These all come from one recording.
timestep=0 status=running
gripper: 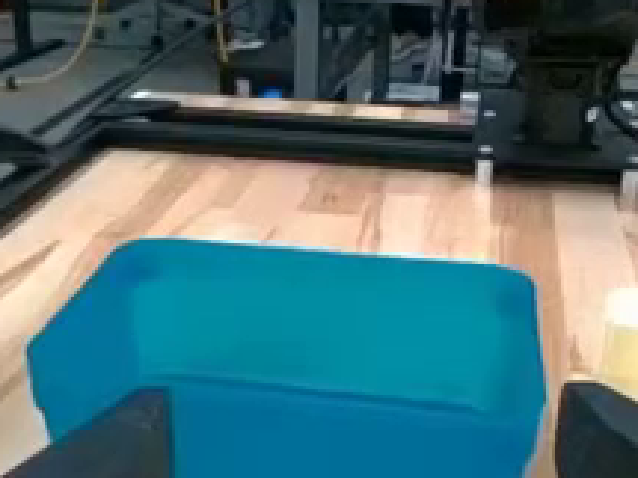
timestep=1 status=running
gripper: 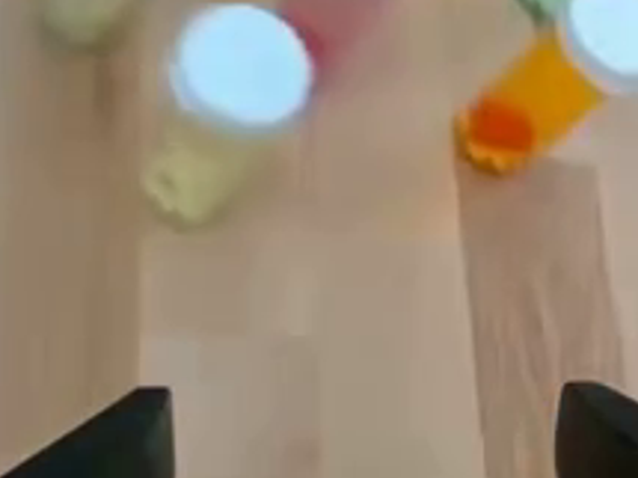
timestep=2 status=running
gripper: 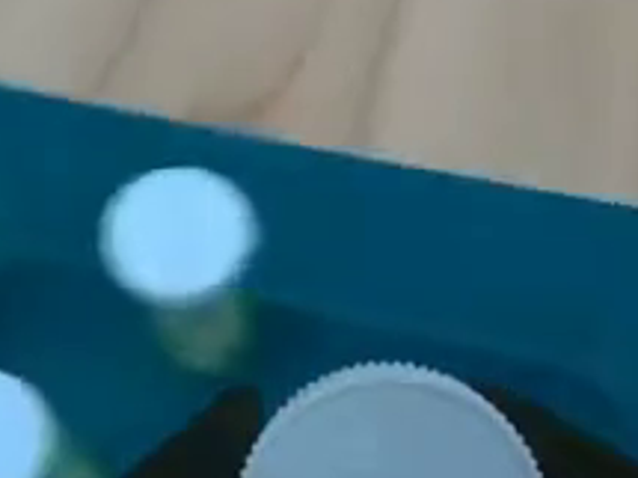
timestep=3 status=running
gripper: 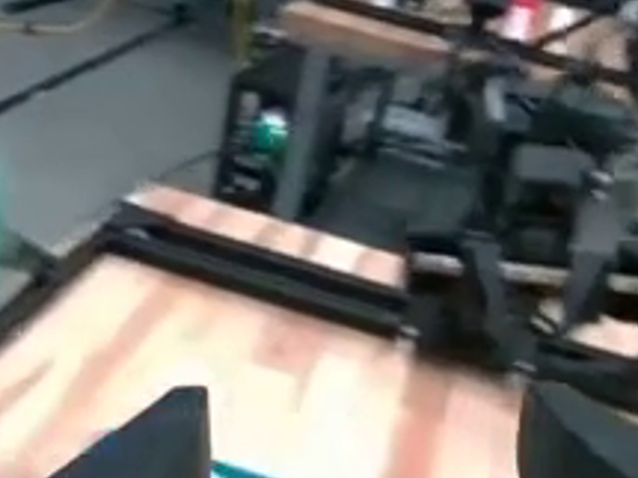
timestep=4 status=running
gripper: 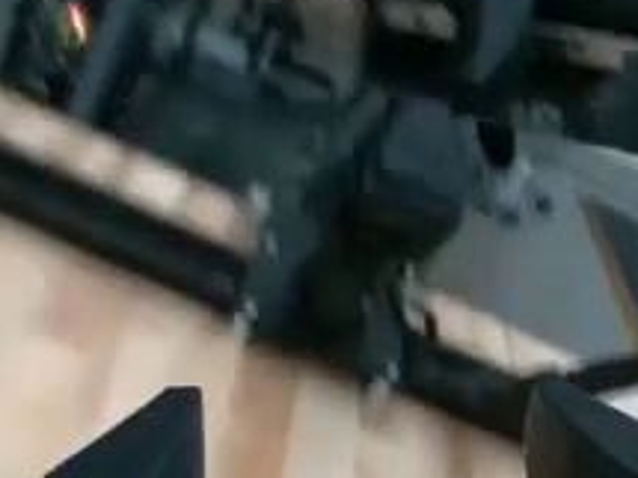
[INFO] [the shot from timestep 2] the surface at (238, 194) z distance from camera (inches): 8
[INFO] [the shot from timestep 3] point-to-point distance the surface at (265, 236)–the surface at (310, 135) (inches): 58
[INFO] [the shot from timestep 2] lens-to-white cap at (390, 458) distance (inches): 3
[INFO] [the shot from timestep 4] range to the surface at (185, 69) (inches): 131
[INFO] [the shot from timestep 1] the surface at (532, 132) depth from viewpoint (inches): 10
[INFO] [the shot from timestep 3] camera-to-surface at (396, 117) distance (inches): 142
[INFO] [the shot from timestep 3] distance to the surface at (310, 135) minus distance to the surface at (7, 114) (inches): -49
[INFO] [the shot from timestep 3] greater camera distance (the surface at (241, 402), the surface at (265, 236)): surface at (265, 236)
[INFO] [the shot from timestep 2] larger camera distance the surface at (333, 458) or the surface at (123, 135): surface at (123, 135)
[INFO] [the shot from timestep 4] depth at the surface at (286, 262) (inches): 28
